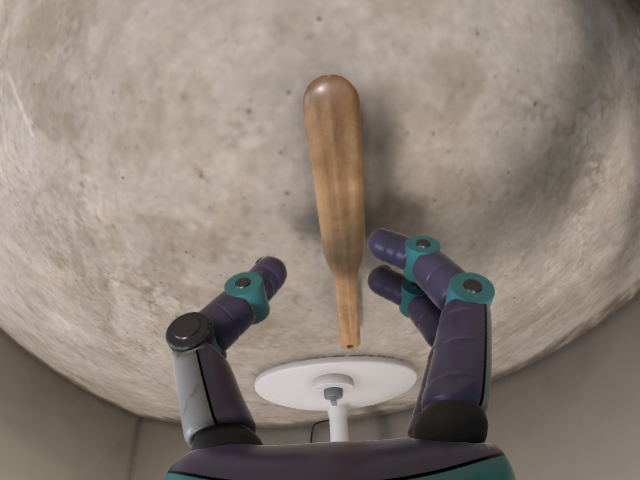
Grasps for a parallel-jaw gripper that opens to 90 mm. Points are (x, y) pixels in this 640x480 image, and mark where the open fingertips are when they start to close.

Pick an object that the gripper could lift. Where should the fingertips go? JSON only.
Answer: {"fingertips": [[311, 245], [371, 239]]}

